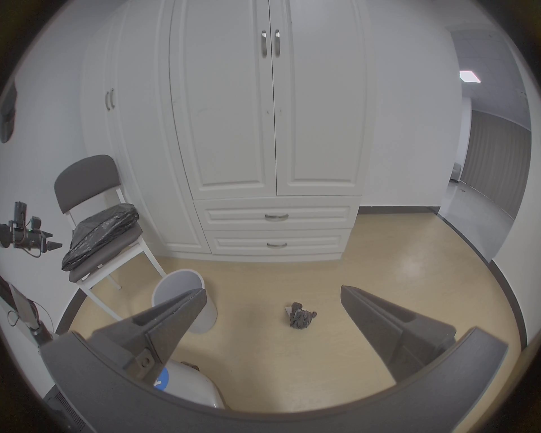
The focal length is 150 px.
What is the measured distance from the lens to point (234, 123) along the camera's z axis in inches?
18.74

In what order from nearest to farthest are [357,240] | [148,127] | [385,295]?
1. [148,127]
2. [385,295]
3. [357,240]

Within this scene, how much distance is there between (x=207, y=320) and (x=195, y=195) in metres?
0.556

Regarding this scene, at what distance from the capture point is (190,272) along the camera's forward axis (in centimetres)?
55.3

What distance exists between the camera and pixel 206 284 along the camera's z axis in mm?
755

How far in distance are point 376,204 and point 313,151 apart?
3.697ft

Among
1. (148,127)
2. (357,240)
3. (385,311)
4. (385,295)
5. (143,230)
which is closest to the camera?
(385,311)

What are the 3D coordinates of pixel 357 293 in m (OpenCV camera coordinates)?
(0.053, 0.047, 0.075)

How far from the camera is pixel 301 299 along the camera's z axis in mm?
663

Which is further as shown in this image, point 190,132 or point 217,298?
point 217,298

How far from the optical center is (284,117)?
461 millimetres

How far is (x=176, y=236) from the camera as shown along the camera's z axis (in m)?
0.792

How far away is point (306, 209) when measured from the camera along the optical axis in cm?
65.8

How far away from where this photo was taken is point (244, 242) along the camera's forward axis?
0.785 meters

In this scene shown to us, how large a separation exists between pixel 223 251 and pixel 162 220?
1.334 feet

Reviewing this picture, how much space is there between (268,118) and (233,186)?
0.998 ft

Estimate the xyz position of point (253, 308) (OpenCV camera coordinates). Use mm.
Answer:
(-78, 445, 636)

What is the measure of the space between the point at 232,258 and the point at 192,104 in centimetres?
81.6

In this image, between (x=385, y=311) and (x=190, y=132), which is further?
(x=190, y=132)

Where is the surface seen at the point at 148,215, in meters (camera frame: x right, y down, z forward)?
(-0.721, -0.009, 0.712)

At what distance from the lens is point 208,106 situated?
1.431 feet

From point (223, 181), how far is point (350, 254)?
89.1cm

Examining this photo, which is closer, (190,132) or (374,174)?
(190,132)
